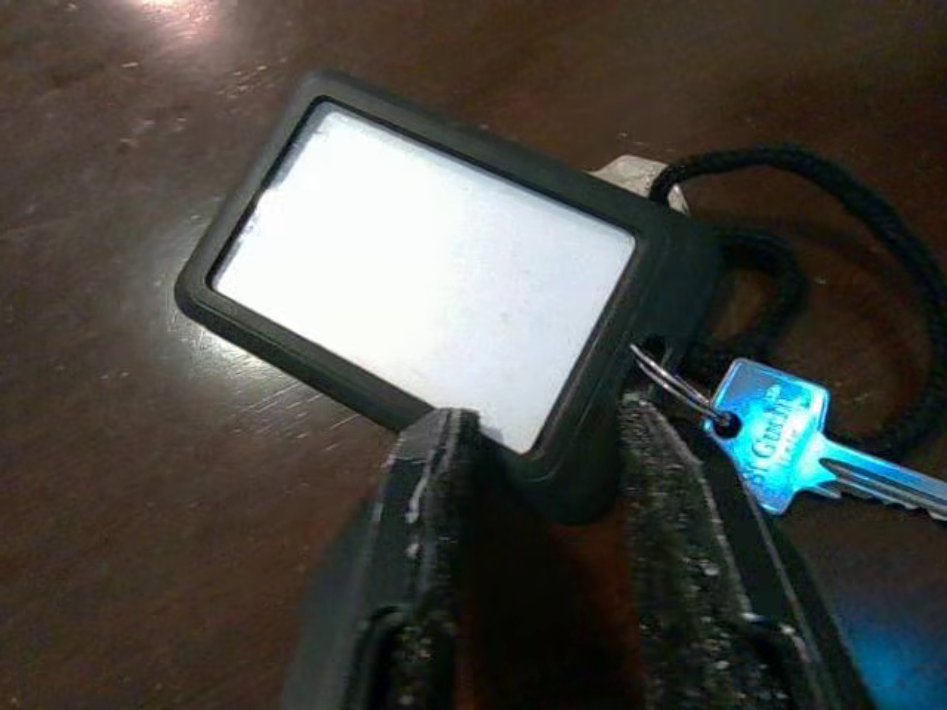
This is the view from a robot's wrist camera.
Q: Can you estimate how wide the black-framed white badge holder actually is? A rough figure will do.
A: About 6 cm.
